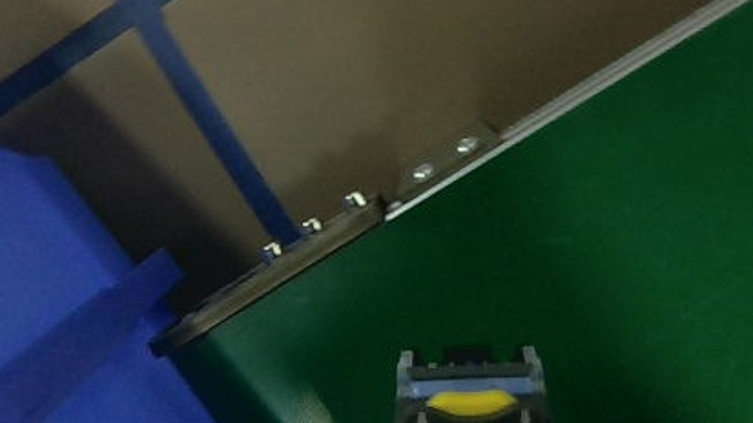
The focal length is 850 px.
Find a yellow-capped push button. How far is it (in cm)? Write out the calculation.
Location: (484, 403)
Edges: (427, 403), (515, 403)
Size in pixels = 515 − 427 = 88 px
Actual size ≈ 1.6 cm
Depth = focal length × actual size ÷ size in pixels = 850 × 1.6 ÷ 88 = 15.5 cm
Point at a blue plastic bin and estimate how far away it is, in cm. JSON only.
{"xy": [30, 318], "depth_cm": 21.9}
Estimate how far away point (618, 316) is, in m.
0.242
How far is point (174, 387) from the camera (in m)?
0.249
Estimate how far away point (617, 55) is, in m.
0.297
